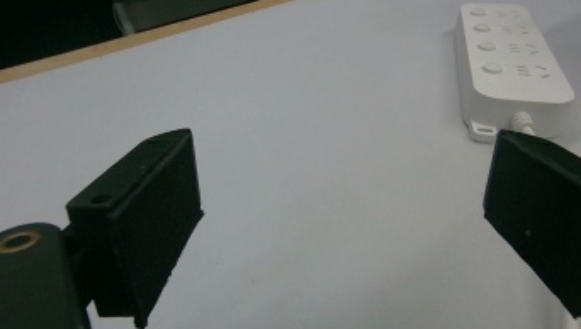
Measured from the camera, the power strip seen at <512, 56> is 294 millimetres away.
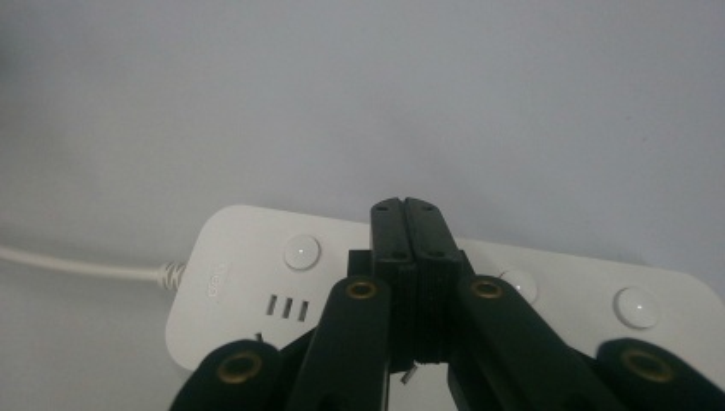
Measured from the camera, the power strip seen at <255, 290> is 147 millimetres away.
